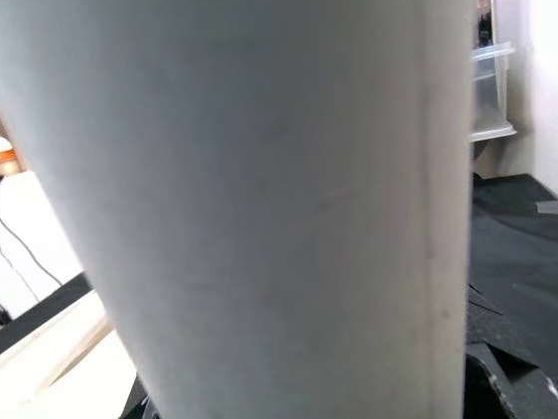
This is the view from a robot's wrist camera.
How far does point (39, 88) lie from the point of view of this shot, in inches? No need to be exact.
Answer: 2 in.
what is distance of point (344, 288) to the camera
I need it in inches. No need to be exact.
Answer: 2 in.
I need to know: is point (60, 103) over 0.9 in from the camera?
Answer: Yes.
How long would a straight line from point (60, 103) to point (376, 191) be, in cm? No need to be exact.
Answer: 4 cm.
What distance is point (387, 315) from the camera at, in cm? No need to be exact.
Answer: 5 cm.
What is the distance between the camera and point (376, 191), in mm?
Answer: 48 mm.
